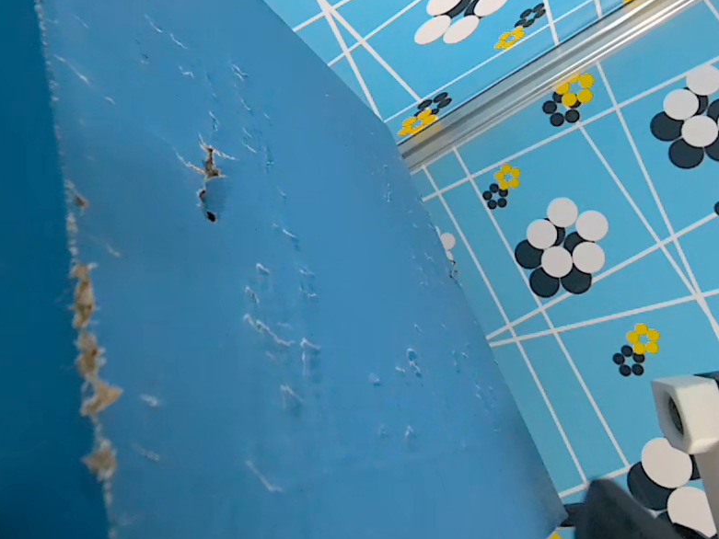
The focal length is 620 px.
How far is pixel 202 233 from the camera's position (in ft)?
0.472

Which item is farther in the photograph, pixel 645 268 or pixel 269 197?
pixel 645 268

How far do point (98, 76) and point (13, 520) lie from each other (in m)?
0.084

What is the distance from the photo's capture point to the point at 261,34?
0.258m

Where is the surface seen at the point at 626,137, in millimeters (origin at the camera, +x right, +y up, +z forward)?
(312, 155, 788)

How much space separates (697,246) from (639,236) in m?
0.055

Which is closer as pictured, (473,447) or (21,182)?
(21,182)

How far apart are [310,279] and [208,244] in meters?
0.053

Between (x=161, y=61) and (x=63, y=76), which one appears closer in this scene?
(x=63, y=76)

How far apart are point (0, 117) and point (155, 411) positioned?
0.215 ft

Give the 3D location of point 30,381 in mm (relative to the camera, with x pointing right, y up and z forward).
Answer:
(-55, -17, 99)

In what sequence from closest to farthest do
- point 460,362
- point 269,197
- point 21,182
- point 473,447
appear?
point 21,182 < point 269,197 < point 473,447 < point 460,362

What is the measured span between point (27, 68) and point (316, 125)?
0.170 metres

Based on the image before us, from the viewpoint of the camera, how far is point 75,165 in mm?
110

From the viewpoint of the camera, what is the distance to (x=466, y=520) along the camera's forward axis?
227mm

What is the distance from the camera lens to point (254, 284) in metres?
0.158

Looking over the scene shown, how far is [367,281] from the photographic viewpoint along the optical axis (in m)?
0.245

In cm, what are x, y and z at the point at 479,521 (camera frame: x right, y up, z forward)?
(3.9, -7.9, 24.0)

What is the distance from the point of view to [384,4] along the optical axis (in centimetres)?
55.6

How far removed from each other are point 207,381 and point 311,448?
37mm

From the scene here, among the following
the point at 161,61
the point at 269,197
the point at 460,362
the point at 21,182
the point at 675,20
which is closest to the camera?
the point at 21,182

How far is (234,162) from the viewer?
0.584 ft

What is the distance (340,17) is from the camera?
1.784ft
